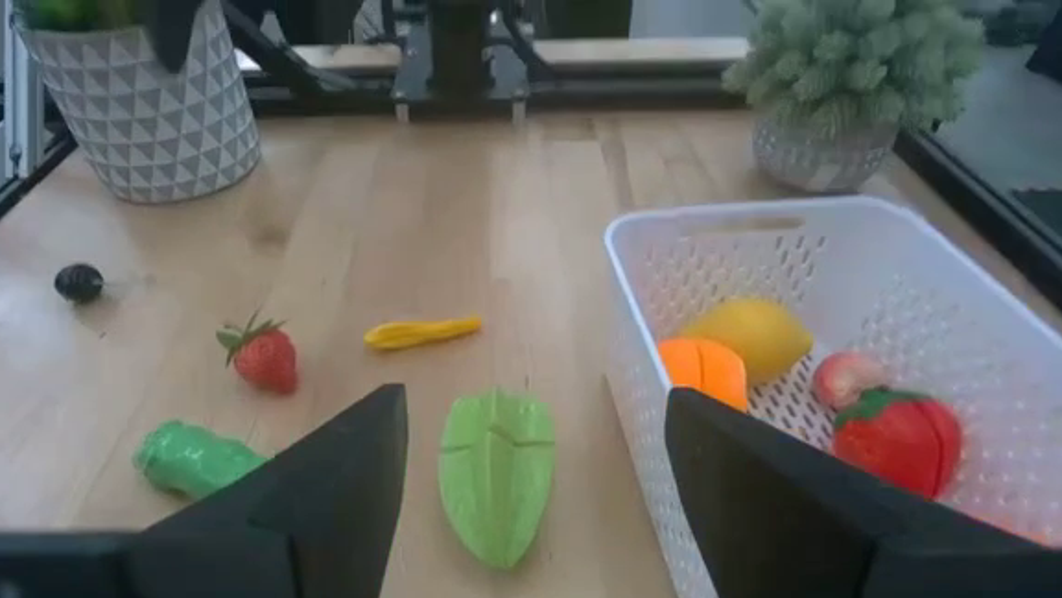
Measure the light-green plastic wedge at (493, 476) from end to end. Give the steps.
True span ≈ 6.9 cm
Edge pixels: (480, 559), (507, 395)
Span in the image = √((507 - 480)² + (559 - 395)²) = 166 px
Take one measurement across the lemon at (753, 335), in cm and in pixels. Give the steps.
True span ≈ 4.5 cm
Edge pixels: (714, 308), (793, 363)
Span in the image = √((793 - 714)² + (363 - 308)²) = 96 px
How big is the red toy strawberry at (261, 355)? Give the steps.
True span ≈ 3.8 cm
Edge pixels: (247, 325), (278, 392)
Span in the image = √((278 - 247)² + (392 - 325)²) = 74 px
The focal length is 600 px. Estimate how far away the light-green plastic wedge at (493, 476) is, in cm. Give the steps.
Distance from the camera = focal length · true span / span in the image = 600 · 6.9 / 166 = 24.9 cm
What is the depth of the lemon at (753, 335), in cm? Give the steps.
Distance from the camera = focal length · true span / span in the image = 600 · 4.5 / 96 = 28.1 cm
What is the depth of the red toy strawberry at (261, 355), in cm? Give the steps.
Distance from the camera = focal length · true span / span in the image = 600 · 3.8 / 74 = 30.8 cm
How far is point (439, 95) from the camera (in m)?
0.54
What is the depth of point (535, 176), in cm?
48.0
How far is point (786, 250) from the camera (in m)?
0.30
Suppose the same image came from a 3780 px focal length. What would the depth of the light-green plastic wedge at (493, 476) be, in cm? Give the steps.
Distance from the camera = focal length · true span / span in the image = 3780 · 6.9 / 166 = 157.1 cm
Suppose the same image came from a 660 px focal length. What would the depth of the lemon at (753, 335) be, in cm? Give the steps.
Distance from the camera = focal length · true span / span in the image = 660 · 4.5 / 96 = 30.9 cm
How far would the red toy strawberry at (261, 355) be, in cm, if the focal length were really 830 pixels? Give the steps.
Distance from the camera = focal length · true span / span in the image = 830 · 3.8 / 74 = 42.6 cm
